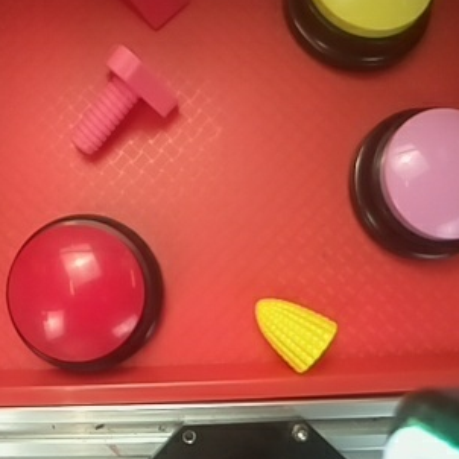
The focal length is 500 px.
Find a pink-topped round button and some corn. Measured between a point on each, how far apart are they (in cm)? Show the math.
Pink-topped round button: pixel (441, 177), depth: about 26.8 cm
Corn: pixel (295, 333), depth: about 27.1 cm
Offset in the image plane: about 11.6 cm
Depth offset = 27.1 - 26.8 = 0.3 cm
Distance = sqrt(offset in the image plane^2 + depth offset^2) = sqrt(11.6^2 + 0.3^2) = 11.6 cm
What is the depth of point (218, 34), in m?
0.30
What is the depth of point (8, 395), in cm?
28.0
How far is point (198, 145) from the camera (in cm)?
29.8
